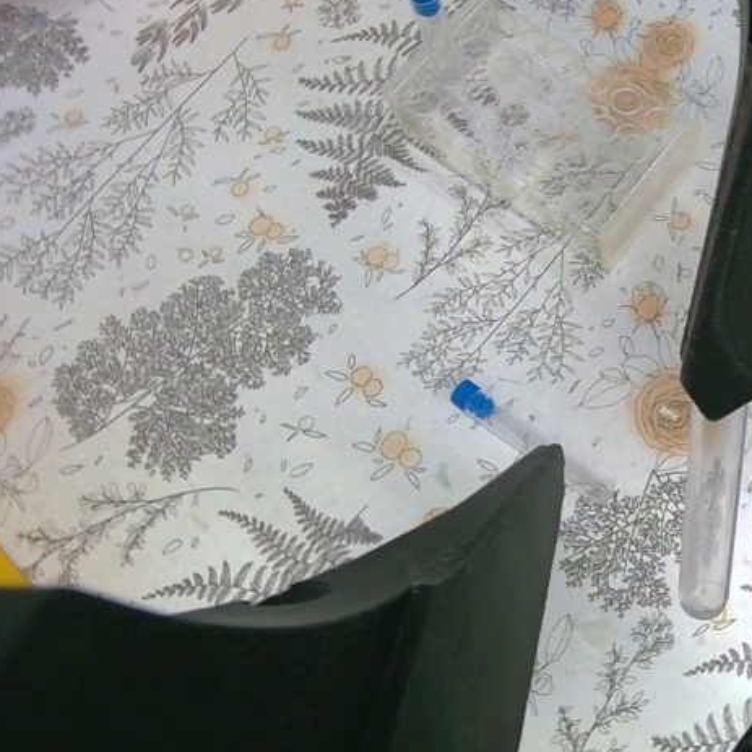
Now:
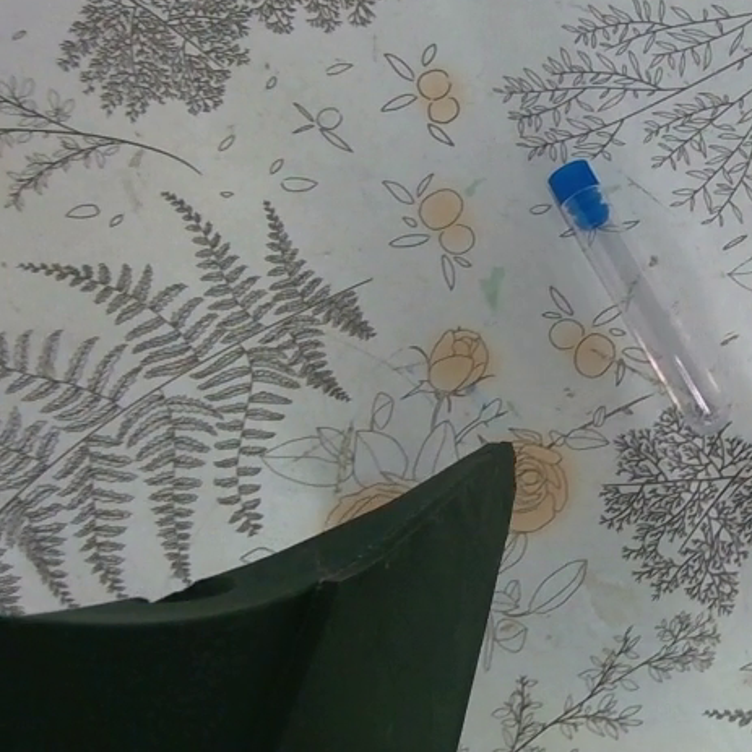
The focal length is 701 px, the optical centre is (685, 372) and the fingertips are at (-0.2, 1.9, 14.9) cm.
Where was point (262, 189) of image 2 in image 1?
[279, 482]
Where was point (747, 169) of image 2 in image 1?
[564, 342]
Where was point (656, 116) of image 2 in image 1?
[499, 336]
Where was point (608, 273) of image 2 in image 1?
[508, 436]
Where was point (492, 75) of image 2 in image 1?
[393, 356]
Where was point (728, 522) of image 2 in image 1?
[644, 549]
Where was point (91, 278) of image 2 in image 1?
[191, 585]
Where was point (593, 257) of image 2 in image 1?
[496, 431]
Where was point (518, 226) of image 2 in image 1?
[444, 434]
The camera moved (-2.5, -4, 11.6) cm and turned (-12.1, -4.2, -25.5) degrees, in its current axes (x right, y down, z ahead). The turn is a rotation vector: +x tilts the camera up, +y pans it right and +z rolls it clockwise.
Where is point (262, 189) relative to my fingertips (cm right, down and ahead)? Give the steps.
In image 1: (279, 482)
Lens distortion: small
Without the rotation = (279, 482) rotated by (12.1, 4.2, 25.5) degrees = (363, 167)
Shift in x = 363 - 262 = 101 px
Pixels from centre = 363 - 685 = -322 px
Depth = (focal length * move right - pixels from centre * move ahead) / shift = (701 * (-2.5) - (-322) * 11.6) / 101 = (-1752.5 - (-3735.2)) / 101 = 1982.7 / 101 = 19.6 cm
Right of the camera ≈ -12.0 cm
Down from the camera ≈ -5.2 cm
Offset = (right, down, depth) - fingertips = (-12.0, -5.2, 19.6) - (-0.2, 1.9, 14.9) = (-11.8, -7.1, 4.7) cm
If I closed now, would that point be between the fingertips? no
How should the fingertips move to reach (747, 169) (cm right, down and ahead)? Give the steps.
In image 1: (564, 342)
Lens distortion: small
Without the rotation = (564, 342) rotated by (12.1, 4.2, 25.5) degrees = (670, 156)
Shift in x = 670 - 747 = -77 px
Pixels from centre = 670 - 685 = -15 px
Depth = (focal length * move right - pixels from centre * move ahead) / shift = (701 * (-2.5) - (-15) * 11.6) / (-77) = (-1752.5 - (-174)) / (-77) = -1578.5 / (-77) = 20.5 cm
Right of the camera = (x - centre x) * depth / focal length = (747 - 685) * 20.5 / 701 = 1.8 cm
Down from the camera = (y - centre y) * depth / focal length = (169 - 372) * 20.5 / 701 = -5.9 cm
Offset = (right, down, depth) - fingertips = (1.8, -5.9, 20.5) - (-0.2, 1.9, 14.9) = (2.0, -7.8, 5.6) cm
If I closed now, would that point be between the fingertips? no
